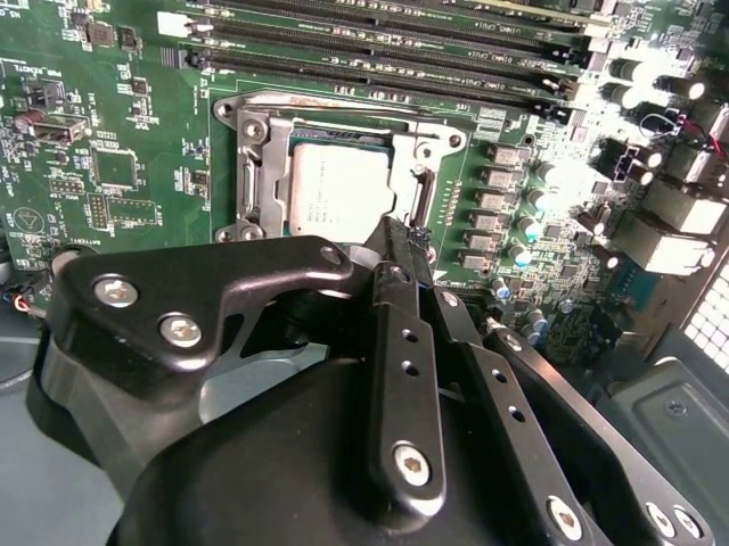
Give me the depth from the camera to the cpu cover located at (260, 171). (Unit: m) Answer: Relative to the camera, the cpu cover located at (260, 171) sits at a depth of 0.185 metres.
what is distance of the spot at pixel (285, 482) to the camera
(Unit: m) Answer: In camera coordinates, the spot at pixel (285, 482) has a depth of 0.061 metres.
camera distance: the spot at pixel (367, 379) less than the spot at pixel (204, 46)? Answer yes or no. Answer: yes
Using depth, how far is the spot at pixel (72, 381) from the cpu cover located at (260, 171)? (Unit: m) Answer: The vector from the spot at pixel (72, 381) to the cpu cover located at (260, 171) has a length of 0.128 metres.
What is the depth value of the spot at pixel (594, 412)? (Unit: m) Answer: The distance between the camera and the spot at pixel (594, 412) comes out to 0.100 metres.
